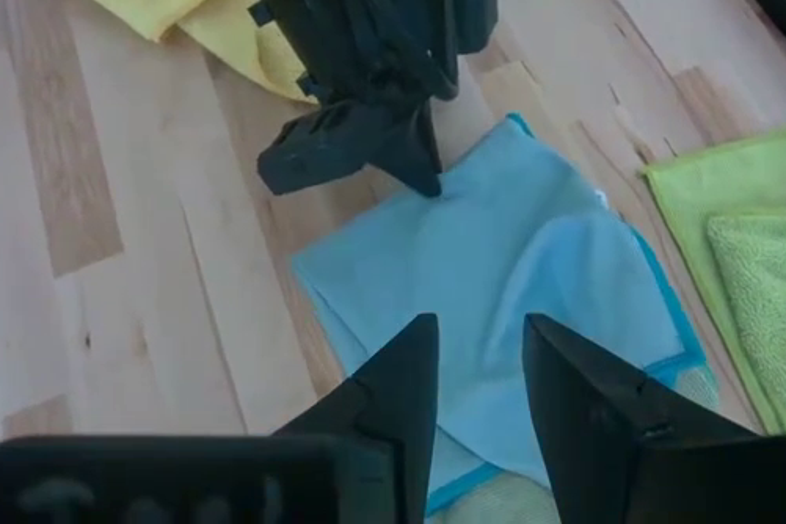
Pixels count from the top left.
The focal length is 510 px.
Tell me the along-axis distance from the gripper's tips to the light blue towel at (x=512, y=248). 0.199 meters.
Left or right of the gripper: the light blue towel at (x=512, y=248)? Right.
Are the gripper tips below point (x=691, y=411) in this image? No.
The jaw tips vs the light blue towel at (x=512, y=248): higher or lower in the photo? Lower.
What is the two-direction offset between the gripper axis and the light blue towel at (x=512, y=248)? Right 0.039 meters; down 0.056 meters.
